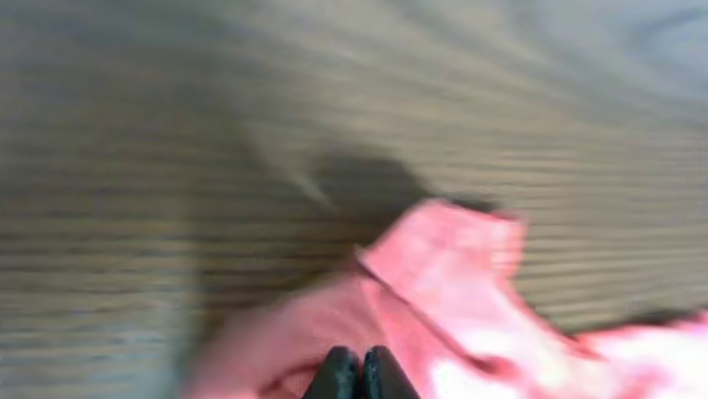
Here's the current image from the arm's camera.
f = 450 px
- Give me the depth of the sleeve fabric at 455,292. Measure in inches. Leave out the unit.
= 7.4
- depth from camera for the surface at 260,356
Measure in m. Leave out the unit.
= 0.152
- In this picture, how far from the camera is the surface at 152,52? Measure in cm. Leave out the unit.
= 15.2
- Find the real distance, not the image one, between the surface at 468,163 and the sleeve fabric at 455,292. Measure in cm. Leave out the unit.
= 6.0
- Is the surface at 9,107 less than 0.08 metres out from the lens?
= nope
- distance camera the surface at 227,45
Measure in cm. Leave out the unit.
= 16.4
